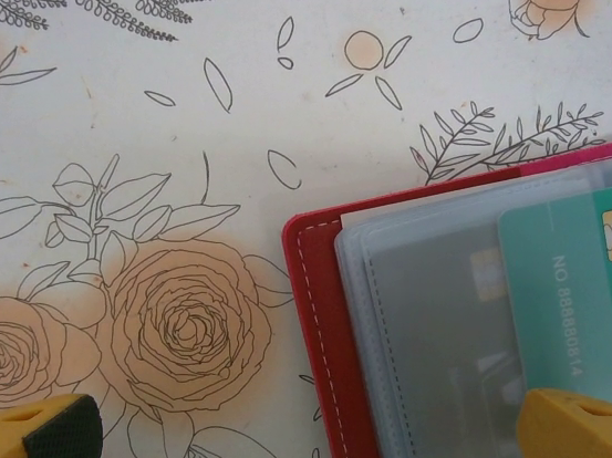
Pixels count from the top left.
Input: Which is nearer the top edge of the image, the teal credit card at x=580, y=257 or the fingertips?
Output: the teal credit card at x=580, y=257
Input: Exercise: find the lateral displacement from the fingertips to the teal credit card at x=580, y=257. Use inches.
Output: right 2.3 inches
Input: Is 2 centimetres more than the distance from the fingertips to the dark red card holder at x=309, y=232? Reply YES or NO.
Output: NO
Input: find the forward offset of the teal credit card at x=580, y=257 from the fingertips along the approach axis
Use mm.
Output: about 16 millimetres
